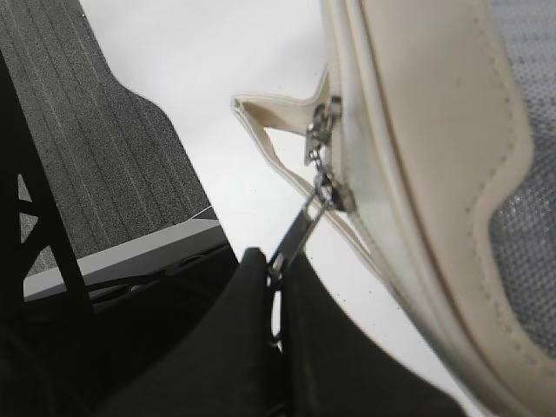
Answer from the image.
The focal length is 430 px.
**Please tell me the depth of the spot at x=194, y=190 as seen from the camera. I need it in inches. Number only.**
42.1

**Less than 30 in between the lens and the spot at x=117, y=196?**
No.

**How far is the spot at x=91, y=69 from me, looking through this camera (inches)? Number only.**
48.3

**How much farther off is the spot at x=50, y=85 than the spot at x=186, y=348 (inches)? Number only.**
47.4

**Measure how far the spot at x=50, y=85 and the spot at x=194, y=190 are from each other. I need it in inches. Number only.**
23.5

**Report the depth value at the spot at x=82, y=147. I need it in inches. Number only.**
47.5

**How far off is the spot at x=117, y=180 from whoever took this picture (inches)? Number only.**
45.4

